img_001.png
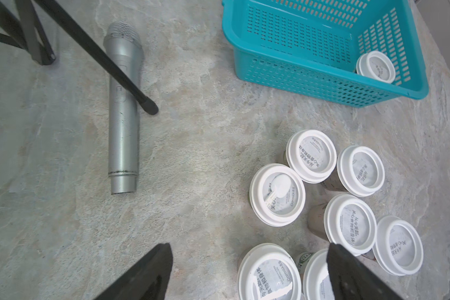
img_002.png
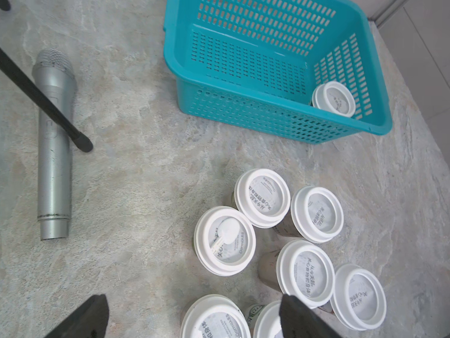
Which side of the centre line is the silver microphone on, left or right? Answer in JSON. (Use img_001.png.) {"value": "left"}
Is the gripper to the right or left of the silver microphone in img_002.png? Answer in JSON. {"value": "right"}
